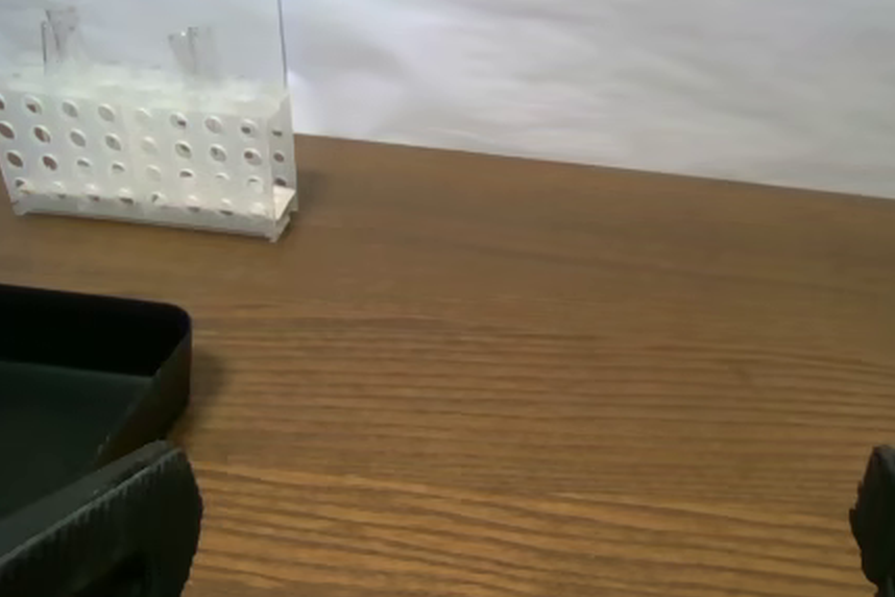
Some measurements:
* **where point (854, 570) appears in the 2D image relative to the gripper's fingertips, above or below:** below
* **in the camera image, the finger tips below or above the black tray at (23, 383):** below
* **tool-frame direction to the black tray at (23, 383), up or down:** down
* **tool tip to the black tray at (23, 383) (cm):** 33.8
